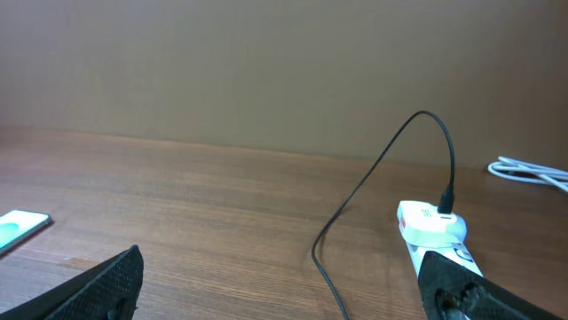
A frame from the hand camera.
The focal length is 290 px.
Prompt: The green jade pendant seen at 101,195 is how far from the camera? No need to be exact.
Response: No green jade pendant in view, so I can't say.

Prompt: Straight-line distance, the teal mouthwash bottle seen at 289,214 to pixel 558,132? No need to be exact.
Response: I'd need a view that shows the teal mouthwash bottle, and this one doesn't.

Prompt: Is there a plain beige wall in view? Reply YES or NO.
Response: YES

